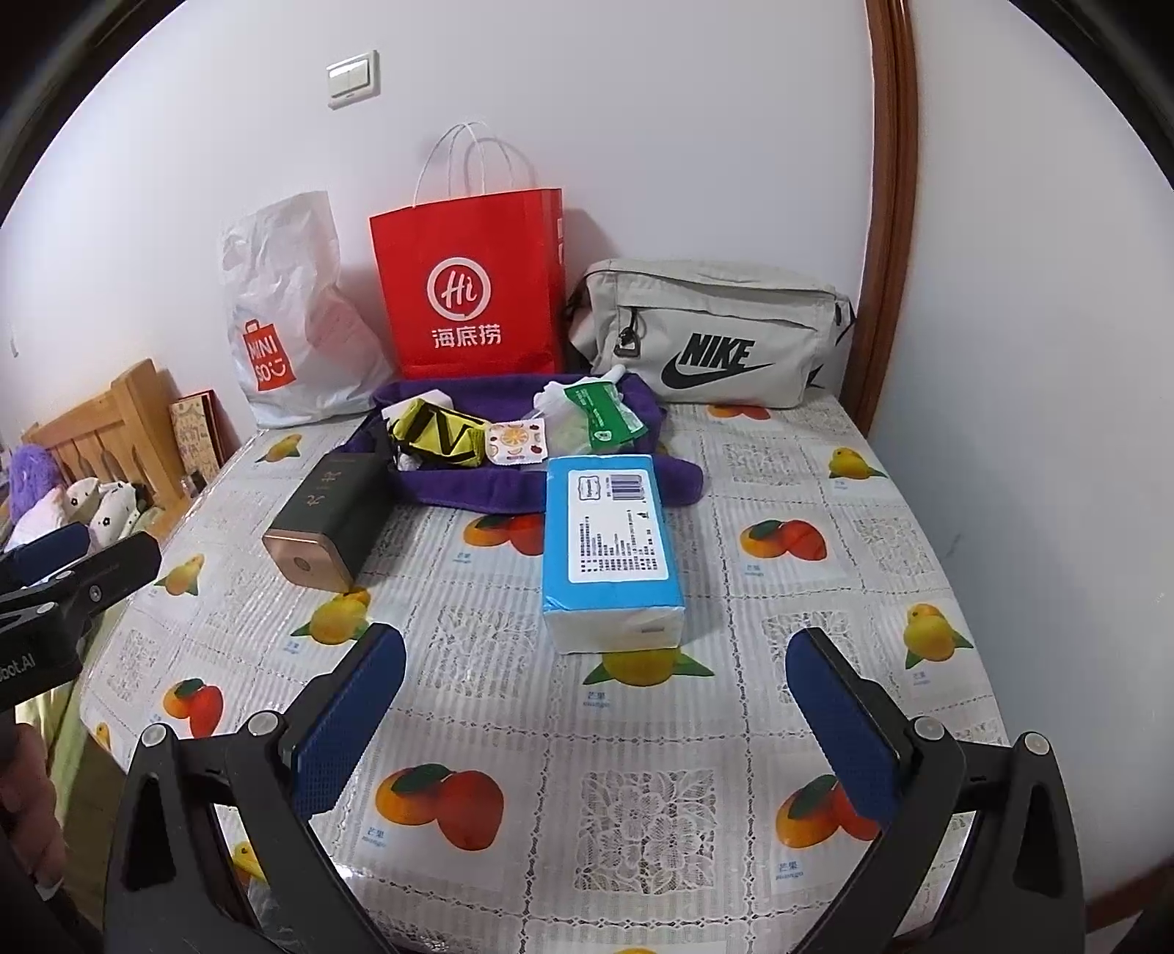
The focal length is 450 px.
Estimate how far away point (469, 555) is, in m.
0.38
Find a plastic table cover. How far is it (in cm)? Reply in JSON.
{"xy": [770, 867], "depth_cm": 18.0}
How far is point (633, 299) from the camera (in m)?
0.52
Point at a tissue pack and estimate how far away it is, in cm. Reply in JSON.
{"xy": [612, 547], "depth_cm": 30.6}
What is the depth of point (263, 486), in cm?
46.2
